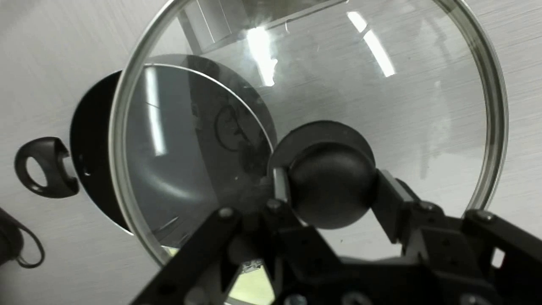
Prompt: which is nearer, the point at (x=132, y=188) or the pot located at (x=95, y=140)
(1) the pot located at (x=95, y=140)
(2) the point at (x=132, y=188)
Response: (2) the point at (x=132, y=188)

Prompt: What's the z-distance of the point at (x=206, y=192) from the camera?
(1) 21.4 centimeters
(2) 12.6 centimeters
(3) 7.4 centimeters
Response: (1) 21.4 centimeters

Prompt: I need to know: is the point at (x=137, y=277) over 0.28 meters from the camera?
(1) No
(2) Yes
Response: (2) Yes

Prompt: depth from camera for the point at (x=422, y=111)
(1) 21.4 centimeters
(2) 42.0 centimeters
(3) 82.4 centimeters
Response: (2) 42.0 centimeters

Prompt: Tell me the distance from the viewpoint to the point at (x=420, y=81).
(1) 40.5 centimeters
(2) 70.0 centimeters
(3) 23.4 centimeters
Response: (1) 40.5 centimeters

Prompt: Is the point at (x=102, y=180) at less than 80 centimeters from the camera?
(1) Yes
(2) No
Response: (1) Yes

